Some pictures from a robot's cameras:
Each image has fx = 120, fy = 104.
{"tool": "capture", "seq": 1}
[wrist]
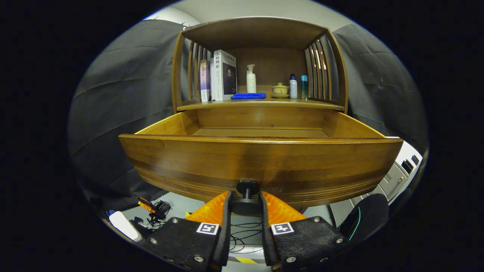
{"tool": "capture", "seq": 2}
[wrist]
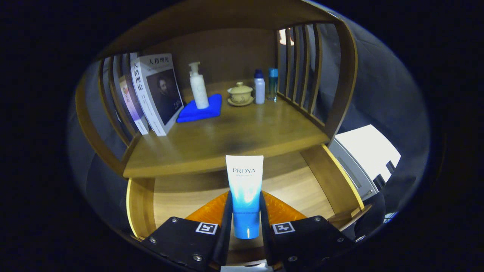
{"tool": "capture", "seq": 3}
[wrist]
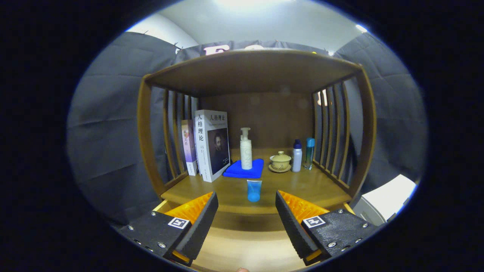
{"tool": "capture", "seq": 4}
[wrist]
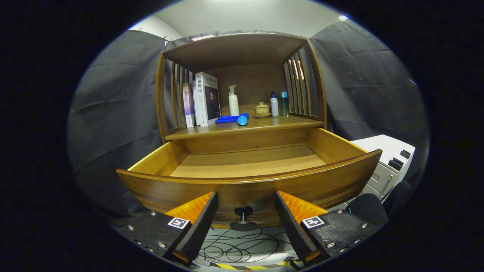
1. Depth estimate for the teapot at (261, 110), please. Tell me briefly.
Maybe 54.3 cm.
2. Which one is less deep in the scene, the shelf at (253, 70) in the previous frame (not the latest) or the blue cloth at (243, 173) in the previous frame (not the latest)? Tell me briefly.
The nearer one is the shelf.
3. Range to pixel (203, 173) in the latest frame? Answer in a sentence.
The camera is 34.2 cm from pixel (203, 173) in the latest frame.
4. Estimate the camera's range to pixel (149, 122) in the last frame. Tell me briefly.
It's 76.5 cm away.
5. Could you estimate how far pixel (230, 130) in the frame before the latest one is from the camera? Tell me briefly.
I'd say 55.2 cm.
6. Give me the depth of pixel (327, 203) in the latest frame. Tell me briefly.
Roughly 15.5 cm from the viewpoint.
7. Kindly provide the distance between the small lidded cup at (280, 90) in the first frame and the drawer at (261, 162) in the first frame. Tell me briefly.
~47.3 cm
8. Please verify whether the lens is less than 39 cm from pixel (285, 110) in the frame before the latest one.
nope
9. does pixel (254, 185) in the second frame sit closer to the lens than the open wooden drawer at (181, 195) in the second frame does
yep
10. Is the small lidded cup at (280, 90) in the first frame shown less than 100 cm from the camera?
yep
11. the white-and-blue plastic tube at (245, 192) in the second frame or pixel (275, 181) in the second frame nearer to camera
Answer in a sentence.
The white-and-blue plastic tube at (245, 192) in the second frame sits closer.
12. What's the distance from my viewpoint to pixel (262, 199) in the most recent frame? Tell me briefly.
It's roughly 14.6 cm from the lens.
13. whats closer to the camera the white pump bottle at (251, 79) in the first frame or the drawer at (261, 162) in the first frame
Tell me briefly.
Pretty sure it's the drawer.
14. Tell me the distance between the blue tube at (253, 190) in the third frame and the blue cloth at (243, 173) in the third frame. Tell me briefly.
Close to 14.7 cm.
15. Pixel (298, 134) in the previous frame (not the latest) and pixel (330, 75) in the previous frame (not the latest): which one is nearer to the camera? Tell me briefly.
Pixel (330, 75) in the previous frame (not the latest) is closer.
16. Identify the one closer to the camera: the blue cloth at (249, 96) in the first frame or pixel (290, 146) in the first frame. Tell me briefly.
Pixel (290, 146) in the first frame is the nearer one.
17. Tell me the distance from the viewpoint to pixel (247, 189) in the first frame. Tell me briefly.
Around 13.7 cm.
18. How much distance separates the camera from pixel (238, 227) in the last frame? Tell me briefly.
The depth is 11.1 cm.
